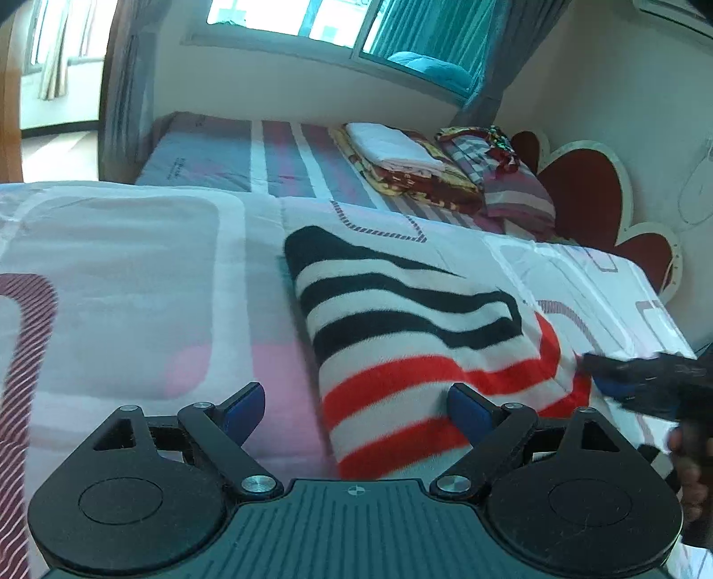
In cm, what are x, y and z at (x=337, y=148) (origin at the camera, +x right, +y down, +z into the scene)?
(-8.8, -74.2, 140.1)

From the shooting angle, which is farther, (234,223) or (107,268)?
(234,223)

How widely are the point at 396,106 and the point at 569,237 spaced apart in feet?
3.868

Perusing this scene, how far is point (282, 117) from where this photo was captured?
1.469 meters

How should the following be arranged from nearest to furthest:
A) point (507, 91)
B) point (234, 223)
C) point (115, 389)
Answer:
point (115, 389) → point (234, 223) → point (507, 91)

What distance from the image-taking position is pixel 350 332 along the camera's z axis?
181mm

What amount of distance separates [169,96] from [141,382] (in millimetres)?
1655

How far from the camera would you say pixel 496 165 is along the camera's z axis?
4.320ft

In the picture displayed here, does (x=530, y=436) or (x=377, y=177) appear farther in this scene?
(x=377, y=177)

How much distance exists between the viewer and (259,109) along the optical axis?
1.398 m

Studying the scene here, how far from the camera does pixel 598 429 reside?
0.074 m

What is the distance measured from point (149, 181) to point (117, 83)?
80.7 cm

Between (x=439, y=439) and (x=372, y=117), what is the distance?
1.840 metres

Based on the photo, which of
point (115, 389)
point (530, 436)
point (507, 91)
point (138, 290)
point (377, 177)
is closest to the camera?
point (530, 436)

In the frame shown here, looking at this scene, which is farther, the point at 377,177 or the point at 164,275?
the point at 377,177

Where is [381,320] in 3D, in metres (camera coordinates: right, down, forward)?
(0.013, 0.005, 0.186)

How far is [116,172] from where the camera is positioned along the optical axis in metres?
1.185

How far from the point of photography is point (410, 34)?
216.1 centimetres

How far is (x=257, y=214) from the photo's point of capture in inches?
11.71

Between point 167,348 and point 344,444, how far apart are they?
116 mm

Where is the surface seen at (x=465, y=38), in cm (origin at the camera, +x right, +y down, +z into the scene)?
(97.3, -245.1, 214.3)

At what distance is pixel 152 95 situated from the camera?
110.3cm

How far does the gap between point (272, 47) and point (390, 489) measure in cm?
177.5
